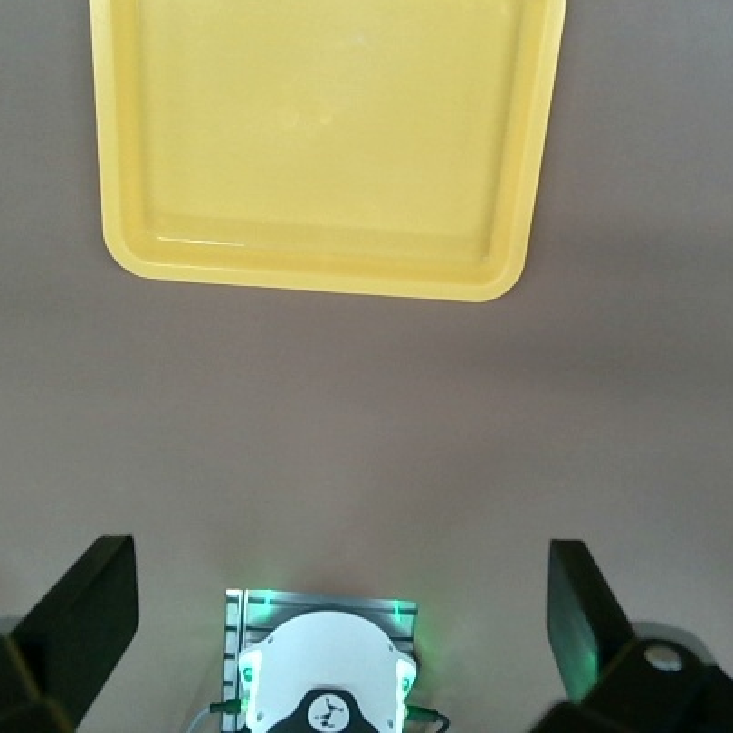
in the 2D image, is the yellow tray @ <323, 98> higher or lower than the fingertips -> Higher
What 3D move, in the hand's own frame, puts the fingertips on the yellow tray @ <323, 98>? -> 43 mm left, 171 mm up, 398 mm forward
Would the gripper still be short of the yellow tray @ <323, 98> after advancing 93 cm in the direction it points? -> Nope
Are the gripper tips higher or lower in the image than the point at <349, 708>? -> Higher
